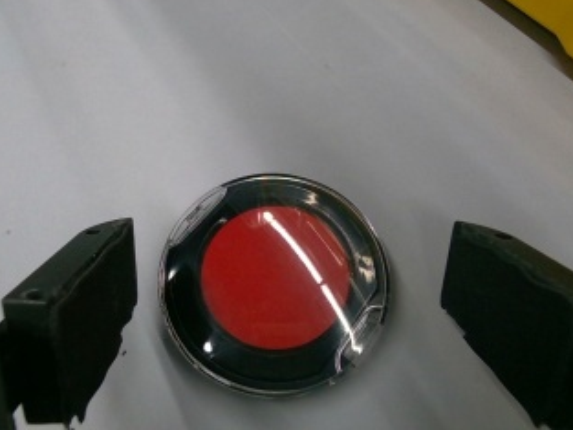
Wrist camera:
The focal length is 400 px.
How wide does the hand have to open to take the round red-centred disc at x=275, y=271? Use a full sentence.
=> The width of the round red-centred disc at x=275, y=271 is 0.041 metres.
